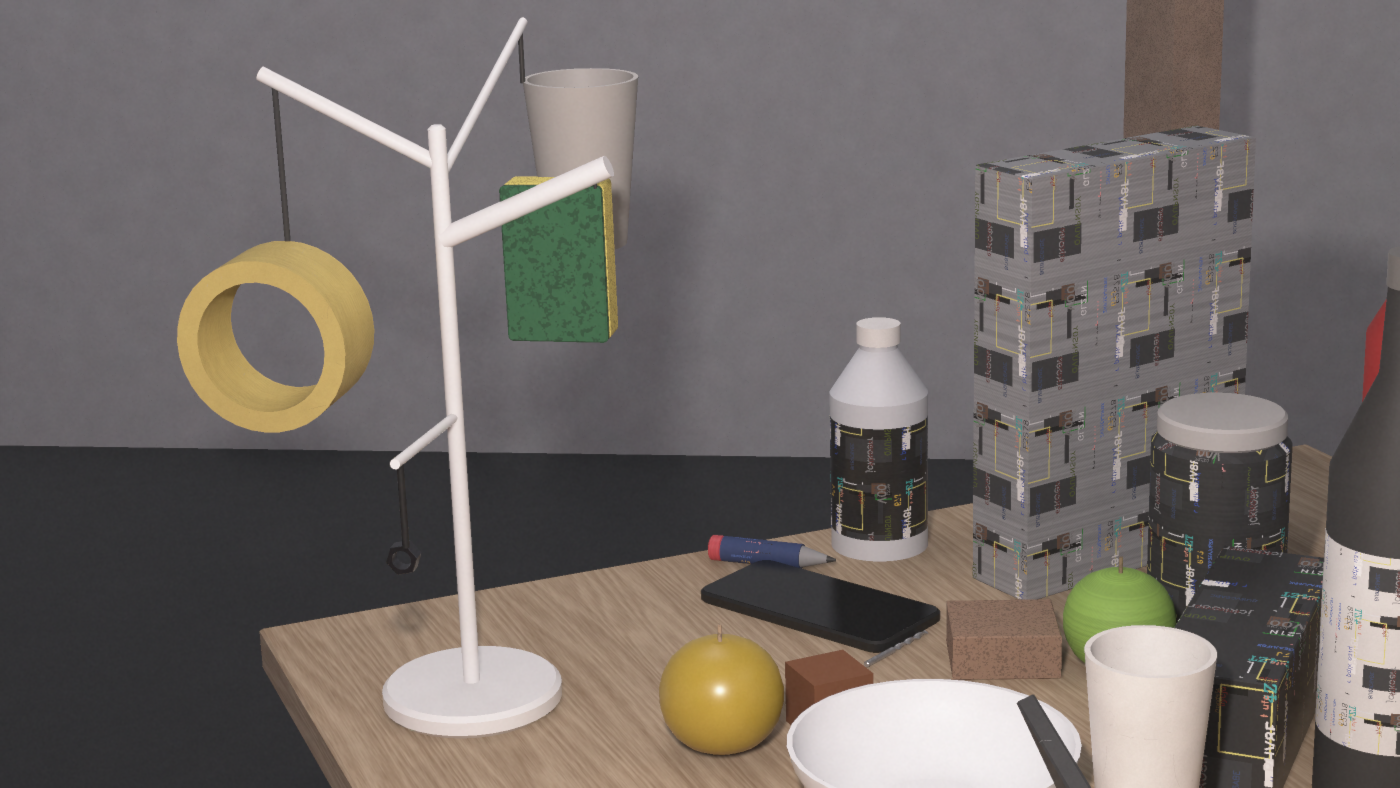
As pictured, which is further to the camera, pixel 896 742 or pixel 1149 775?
pixel 896 742

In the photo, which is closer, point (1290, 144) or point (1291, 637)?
point (1291, 637)

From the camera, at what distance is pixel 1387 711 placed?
1.206 m

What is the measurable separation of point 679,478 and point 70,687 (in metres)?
1.201

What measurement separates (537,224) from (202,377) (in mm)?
211

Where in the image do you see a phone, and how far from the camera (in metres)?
(821, 605), 1.510 metres

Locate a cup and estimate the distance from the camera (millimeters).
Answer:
(585, 127), 1451 millimeters

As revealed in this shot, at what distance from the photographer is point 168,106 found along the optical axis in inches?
164.21

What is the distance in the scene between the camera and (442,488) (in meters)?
4.111

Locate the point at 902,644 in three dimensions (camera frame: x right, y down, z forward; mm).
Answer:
(127, 157, 1459)

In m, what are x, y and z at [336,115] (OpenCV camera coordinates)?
(-0.204, -0.156, 1.305)

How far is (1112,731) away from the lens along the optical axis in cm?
116.2

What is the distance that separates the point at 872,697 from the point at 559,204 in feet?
1.076

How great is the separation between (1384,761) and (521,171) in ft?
9.984

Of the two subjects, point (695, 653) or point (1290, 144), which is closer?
point (695, 653)

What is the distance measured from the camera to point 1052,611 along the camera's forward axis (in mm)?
1438

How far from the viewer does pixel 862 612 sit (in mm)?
1497

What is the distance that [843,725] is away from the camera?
1.296 metres

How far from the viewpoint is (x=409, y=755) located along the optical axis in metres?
1.337
